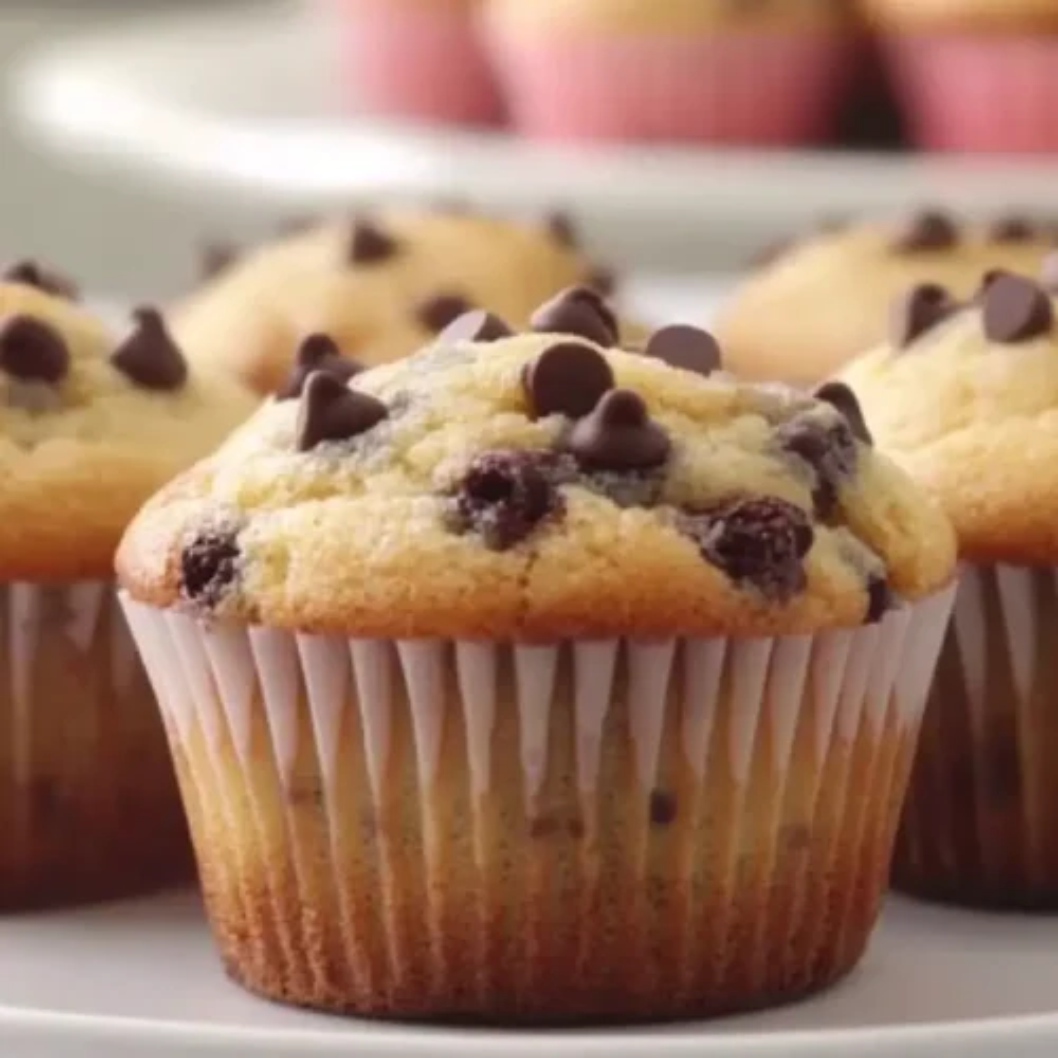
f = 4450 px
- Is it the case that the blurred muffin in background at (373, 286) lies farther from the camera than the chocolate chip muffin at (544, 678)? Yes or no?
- yes
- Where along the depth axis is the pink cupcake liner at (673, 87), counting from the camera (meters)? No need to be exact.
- 0.81 meters
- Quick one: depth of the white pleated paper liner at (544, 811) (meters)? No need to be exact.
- 0.39 meters
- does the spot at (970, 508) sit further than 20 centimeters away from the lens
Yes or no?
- yes
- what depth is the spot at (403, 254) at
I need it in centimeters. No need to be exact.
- 57 centimeters
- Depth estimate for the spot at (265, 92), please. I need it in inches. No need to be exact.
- 32 inches
